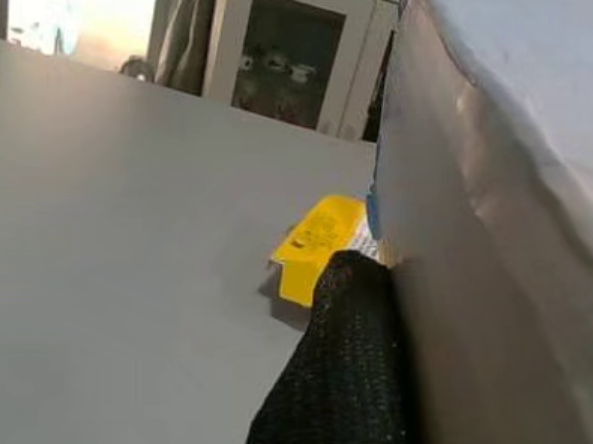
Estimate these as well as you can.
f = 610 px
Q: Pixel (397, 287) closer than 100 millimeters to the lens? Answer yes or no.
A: Yes.
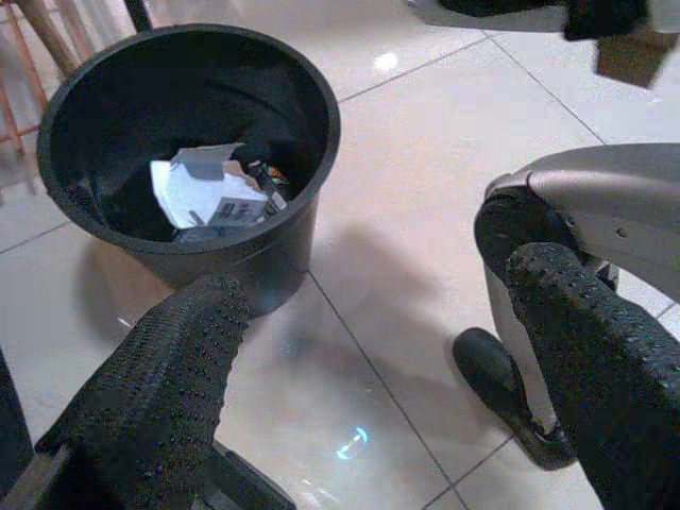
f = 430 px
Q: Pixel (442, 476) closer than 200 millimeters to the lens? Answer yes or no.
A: No.
